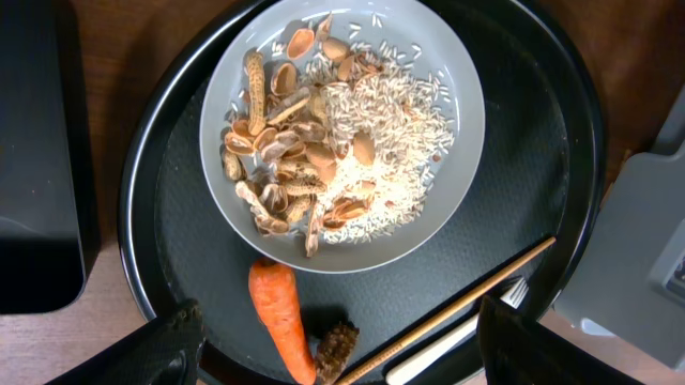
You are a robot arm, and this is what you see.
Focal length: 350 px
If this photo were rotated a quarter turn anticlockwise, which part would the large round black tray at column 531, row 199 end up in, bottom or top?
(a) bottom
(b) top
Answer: b
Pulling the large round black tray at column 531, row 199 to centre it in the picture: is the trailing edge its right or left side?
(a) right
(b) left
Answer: a
